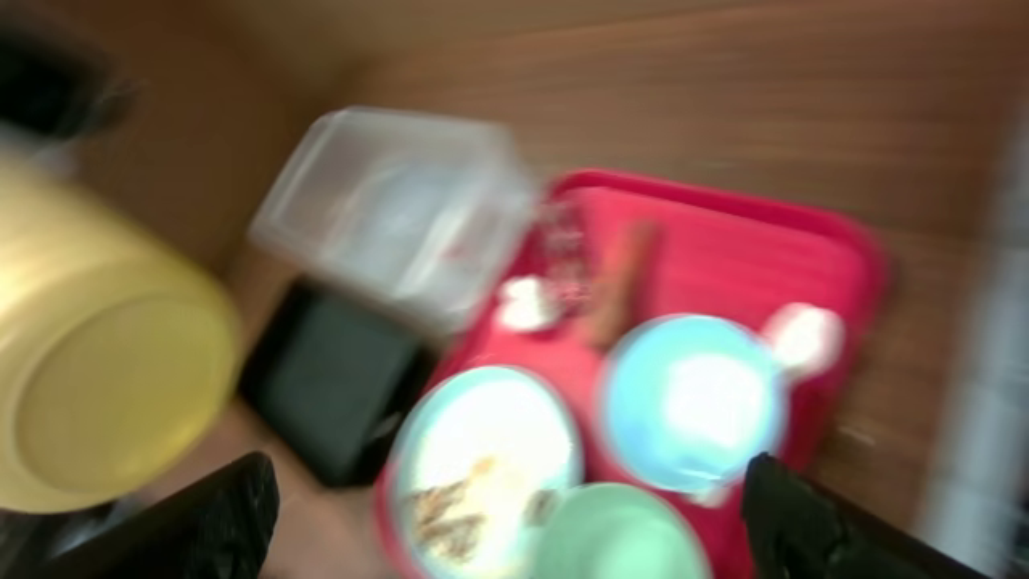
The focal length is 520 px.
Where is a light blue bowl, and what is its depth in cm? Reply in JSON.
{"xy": [695, 396], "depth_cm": 38.3}
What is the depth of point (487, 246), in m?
0.509
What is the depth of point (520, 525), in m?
0.414
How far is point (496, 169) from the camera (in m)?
0.484
